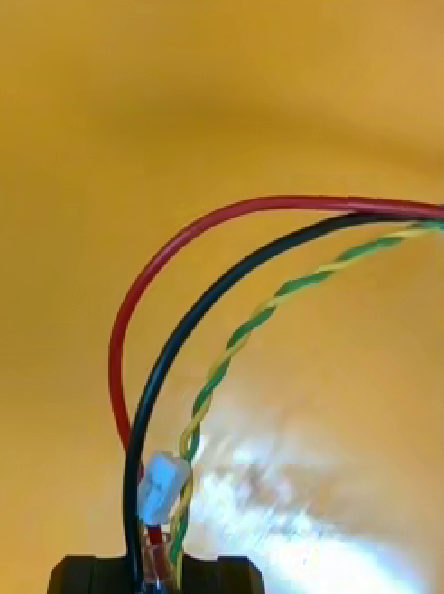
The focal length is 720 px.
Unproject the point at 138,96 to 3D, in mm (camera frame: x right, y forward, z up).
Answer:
(-15, 123, 36)

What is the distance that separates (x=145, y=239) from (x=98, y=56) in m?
0.035

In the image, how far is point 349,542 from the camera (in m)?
0.169

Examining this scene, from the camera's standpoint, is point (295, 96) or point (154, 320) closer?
point (295, 96)

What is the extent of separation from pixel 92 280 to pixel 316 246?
0.045m

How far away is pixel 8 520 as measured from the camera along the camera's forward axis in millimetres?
177

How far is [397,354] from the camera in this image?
144mm

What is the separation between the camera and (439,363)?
0.144m

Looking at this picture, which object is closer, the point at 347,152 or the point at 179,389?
the point at 347,152

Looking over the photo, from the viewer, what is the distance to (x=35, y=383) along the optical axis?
0.156 metres

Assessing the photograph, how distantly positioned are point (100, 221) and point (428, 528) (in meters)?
0.098

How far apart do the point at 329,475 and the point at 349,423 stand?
0.048 ft

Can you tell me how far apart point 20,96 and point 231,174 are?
1.62 inches

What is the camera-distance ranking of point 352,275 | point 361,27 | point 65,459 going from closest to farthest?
point 361,27, point 352,275, point 65,459

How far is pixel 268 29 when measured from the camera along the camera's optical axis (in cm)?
11.6

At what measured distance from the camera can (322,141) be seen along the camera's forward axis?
0.125 metres

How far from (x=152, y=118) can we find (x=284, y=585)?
0.382 ft

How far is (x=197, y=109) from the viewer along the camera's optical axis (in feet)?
0.406

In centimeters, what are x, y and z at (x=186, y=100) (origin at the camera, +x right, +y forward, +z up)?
(-0.6, 12.3, 3.5)

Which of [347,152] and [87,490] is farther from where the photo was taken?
[87,490]

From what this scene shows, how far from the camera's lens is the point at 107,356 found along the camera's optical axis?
0.151m

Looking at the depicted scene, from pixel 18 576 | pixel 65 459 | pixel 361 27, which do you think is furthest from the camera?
pixel 18 576

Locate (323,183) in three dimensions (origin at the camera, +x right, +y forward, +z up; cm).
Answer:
(1.8, 12.8, 2.0)
